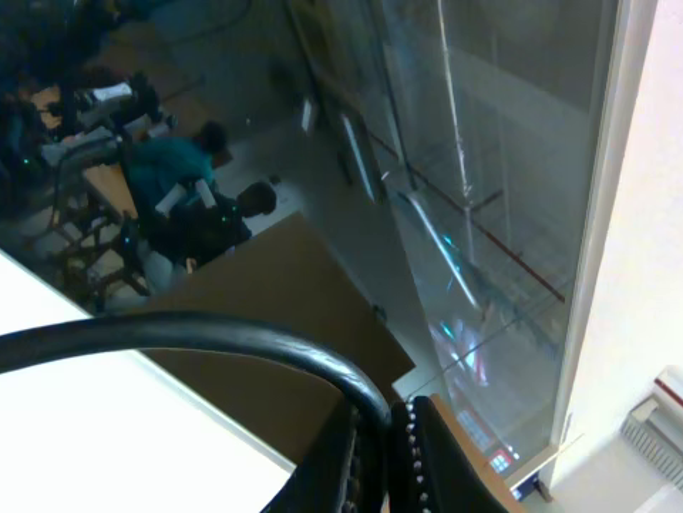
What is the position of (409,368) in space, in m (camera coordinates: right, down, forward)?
(0.189, 0.309, 1.268)

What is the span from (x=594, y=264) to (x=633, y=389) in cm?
179.2

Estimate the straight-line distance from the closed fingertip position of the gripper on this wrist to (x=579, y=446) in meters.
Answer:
3.220

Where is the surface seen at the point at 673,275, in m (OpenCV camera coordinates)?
(1.215, 0.070, 1.573)

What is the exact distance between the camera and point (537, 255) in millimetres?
1383

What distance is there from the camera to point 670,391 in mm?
2668

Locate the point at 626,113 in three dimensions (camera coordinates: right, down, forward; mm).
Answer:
(554, -278, 845)

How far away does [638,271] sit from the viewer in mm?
1363

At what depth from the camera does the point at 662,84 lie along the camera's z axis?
82.3cm

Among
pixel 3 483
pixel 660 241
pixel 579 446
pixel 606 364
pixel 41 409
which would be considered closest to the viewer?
pixel 41 409

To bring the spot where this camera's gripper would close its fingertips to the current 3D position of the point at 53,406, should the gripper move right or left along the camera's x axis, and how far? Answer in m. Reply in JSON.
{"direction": "left", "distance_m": 0.375}

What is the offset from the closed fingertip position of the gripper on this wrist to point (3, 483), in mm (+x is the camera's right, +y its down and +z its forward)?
(-460, 272, 568)

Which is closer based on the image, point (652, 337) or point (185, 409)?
point (185, 409)

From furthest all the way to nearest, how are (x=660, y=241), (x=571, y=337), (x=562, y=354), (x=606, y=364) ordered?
(x=606, y=364)
(x=562, y=354)
(x=571, y=337)
(x=660, y=241)

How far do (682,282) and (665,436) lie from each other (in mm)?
1902

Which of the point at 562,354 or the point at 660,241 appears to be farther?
the point at 562,354

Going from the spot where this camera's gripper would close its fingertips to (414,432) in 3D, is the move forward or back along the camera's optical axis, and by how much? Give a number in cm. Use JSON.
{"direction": "back", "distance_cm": 1.7}

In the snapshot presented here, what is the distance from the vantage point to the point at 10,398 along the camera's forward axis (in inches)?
23.08

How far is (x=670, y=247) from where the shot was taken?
1381 millimetres

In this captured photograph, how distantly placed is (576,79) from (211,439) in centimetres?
97.9

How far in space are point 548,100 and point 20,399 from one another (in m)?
1.064

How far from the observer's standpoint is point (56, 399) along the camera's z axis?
62.1 centimetres

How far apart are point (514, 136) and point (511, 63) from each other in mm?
197

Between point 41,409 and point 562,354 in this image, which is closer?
point 41,409

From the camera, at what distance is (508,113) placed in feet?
3.640

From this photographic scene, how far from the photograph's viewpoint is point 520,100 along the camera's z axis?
1.056 meters

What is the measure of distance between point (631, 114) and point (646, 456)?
3160 millimetres
